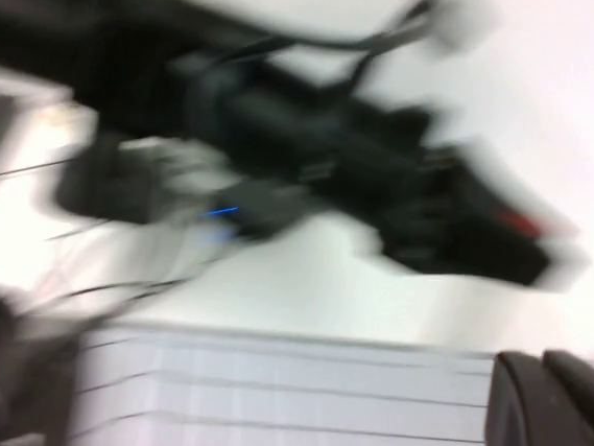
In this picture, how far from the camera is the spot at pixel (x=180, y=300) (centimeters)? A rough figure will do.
72

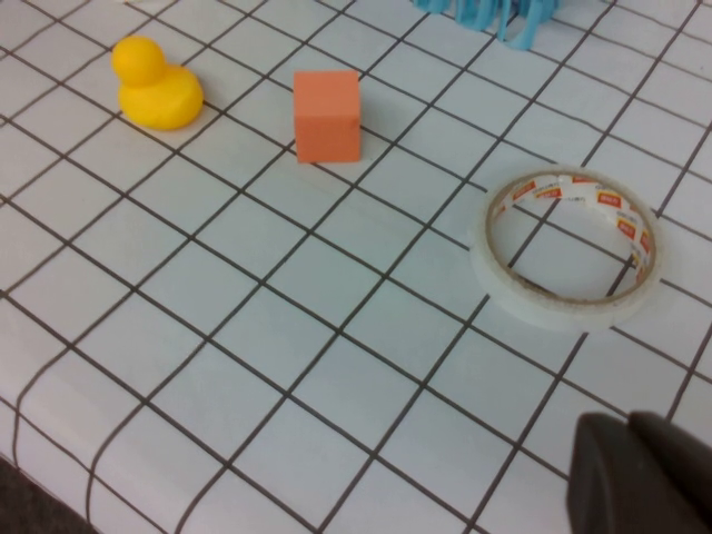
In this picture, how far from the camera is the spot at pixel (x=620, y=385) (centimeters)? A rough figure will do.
32

